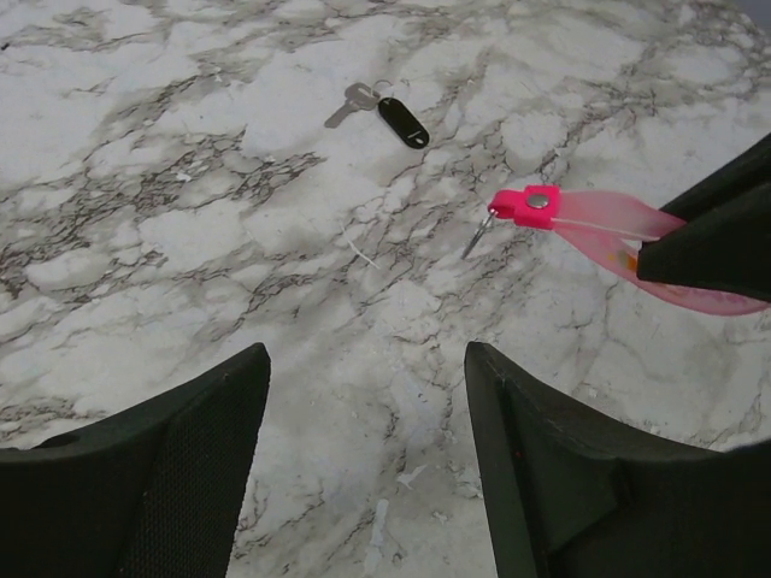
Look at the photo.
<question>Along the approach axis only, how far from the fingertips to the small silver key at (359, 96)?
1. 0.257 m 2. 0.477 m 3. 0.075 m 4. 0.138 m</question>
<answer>1</answer>
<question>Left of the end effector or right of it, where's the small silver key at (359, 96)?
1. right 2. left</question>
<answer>2</answer>
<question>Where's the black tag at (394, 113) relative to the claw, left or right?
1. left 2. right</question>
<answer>2</answer>
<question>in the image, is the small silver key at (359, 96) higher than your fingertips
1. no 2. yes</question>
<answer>2</answer>
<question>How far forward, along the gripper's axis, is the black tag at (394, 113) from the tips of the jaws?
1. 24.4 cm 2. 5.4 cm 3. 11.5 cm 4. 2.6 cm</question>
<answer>1</answer>
